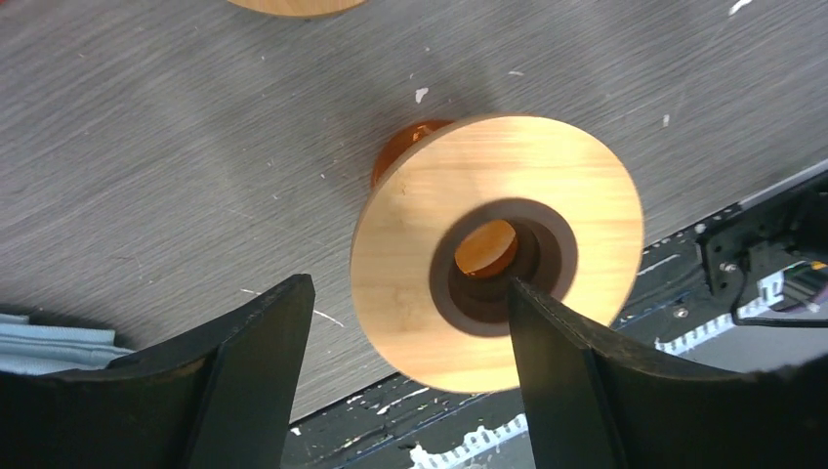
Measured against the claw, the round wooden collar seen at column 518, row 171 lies right.
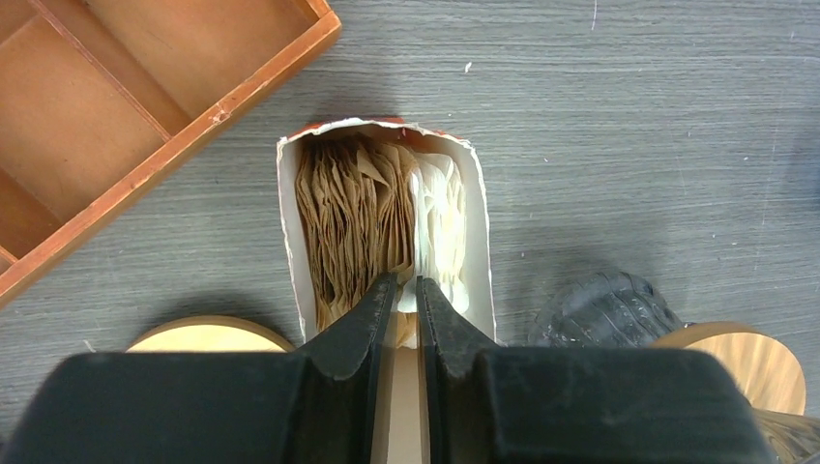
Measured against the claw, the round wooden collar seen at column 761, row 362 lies right.
